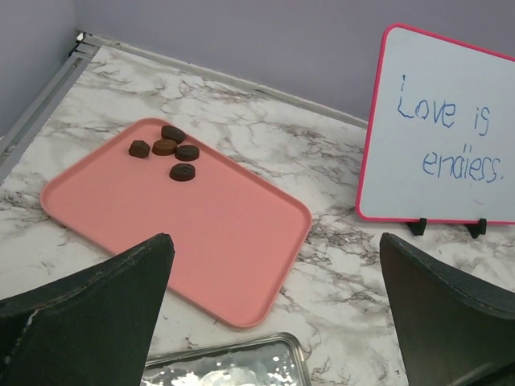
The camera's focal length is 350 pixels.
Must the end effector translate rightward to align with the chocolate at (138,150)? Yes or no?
No.

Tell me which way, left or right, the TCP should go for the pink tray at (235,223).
Left.

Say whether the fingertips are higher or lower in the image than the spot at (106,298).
Higher.

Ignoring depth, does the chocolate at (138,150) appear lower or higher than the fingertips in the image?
Higher.

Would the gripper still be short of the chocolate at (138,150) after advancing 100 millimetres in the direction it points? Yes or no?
Yes.

